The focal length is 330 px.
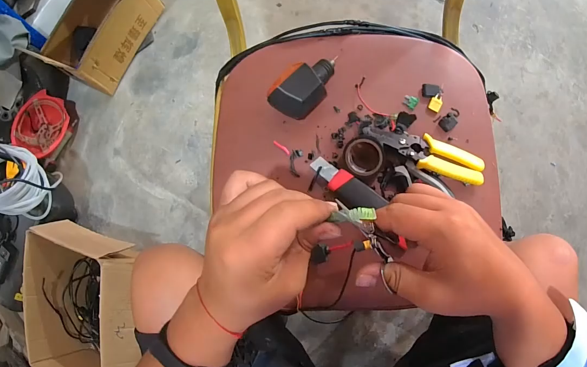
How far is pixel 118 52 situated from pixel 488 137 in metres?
1.090

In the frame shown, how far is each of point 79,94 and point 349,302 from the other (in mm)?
1230

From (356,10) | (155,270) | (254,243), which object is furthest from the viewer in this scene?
(356,10)

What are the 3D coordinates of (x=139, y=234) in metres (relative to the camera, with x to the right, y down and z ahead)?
(-0.464, 0.155, 0.916)

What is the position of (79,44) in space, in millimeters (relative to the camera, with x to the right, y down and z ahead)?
(-828, -497, 988)

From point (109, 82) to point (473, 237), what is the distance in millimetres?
1142

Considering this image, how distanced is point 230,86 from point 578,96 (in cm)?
108.6

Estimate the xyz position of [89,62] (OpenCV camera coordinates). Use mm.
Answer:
(-659, -361, 860)

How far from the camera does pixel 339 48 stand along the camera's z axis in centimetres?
44.4

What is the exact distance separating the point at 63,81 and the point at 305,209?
4.208ft

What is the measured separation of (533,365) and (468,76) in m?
0.378

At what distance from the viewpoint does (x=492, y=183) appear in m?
0.380

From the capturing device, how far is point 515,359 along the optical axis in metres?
0.214

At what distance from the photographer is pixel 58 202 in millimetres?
827

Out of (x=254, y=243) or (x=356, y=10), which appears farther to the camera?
(x=356, y=10)

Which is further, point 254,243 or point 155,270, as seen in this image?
point 155,270

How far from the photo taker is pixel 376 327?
77.9 cm

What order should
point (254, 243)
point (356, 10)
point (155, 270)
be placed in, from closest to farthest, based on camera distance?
point (254, 243) → point (155, 270) → point (356, 10)

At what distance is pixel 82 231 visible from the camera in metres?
0.753

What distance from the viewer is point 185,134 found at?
94.9 centimetres

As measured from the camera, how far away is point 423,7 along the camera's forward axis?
2.968ft

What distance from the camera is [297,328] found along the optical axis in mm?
809
